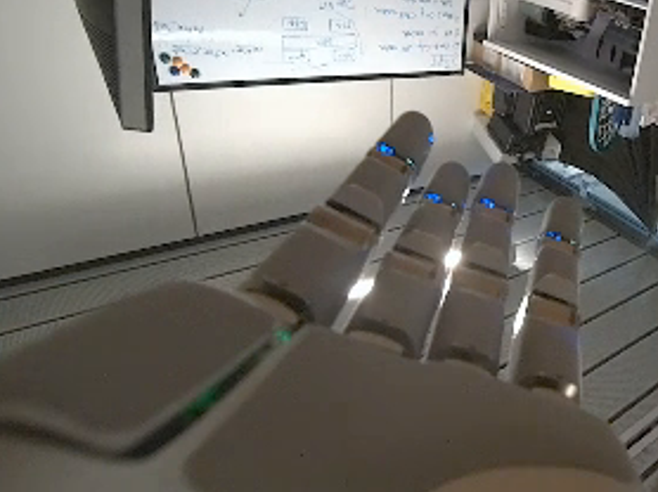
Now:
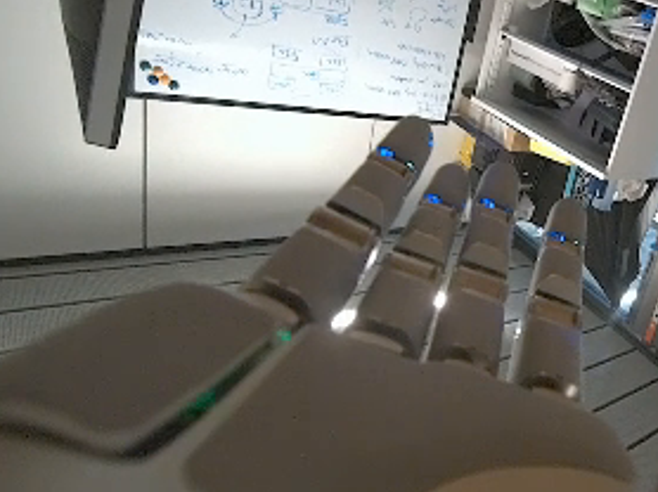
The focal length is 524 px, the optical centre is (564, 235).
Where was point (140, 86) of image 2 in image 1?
[164, 79]
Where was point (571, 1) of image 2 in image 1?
out of view
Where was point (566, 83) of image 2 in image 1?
[579, 11]
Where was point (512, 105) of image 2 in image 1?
[526, 43]
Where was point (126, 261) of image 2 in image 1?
[184, 250]
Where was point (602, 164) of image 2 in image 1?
[625, 90]
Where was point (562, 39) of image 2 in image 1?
out of view
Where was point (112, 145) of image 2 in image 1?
[148, 128]
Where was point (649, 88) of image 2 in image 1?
out of view
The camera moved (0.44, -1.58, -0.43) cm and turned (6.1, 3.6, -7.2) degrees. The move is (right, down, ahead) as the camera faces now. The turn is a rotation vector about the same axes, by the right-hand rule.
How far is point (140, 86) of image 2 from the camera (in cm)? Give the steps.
Same point in image 1: (164, 79)
Lens distortion: small, but non-square pixels can throw off triangulation
Depth ≈ 164.5 cm
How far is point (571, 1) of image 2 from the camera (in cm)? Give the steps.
Same point in image 1: out of view, so can't triangulate
Depth ≈ 223.3 cm
